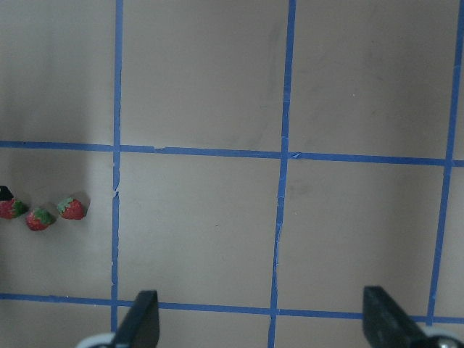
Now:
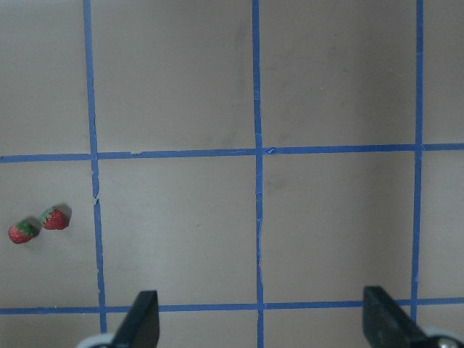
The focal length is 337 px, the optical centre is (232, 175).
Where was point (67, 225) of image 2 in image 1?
[85, 215]
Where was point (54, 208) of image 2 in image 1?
[73, 198]
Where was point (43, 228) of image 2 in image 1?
[60, 217]
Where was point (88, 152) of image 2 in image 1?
[111, 144]
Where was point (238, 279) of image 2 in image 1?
[252, 283]
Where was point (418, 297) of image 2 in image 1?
[435, 315]
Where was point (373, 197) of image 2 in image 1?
[397, 210]
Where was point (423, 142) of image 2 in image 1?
[454, 158]
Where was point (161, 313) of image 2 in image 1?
[169, 312]
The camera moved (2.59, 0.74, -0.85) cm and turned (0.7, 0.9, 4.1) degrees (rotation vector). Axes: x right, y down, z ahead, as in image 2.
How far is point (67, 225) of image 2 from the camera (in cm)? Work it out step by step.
In image 1: (85, 215)
Lens distortion: small
Corrected for the turn = (85, 215) rotated by (-0.7, -0.9, -4.1) degrees = (82, 230)
Parallax in x = 82 - 67 = 15 px
Pixels from centre = 82 - 232 = -150 px
Depth = (focal length * move right - pixels from centre * move ahead) / parallax = (337 * 2.59 - (-150) * (-0.85)) / 15 = (872.83 - 127.5) / 15 = 745.33 / 15 = 49.7 cm
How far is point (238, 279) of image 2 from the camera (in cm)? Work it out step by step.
In image 1: (252, 283)
Lens distortion: small
Corrected for the turn = (252, 283) rotated by (-0.7, -0.9, -4.1) degrees = (255, 286)
Parallax in x = 255 - 238 = 17 px
Pixels from centre = 255 - 232 = 23 px
Depth = (focal length * move right - pixels from centre * move ahead) / parallax = (337 * 2.59 - 23 * (-0.85)) / 17 = (872.83 - (-19.55)) / 17 = 892.38 / 17 = 52.5 cm
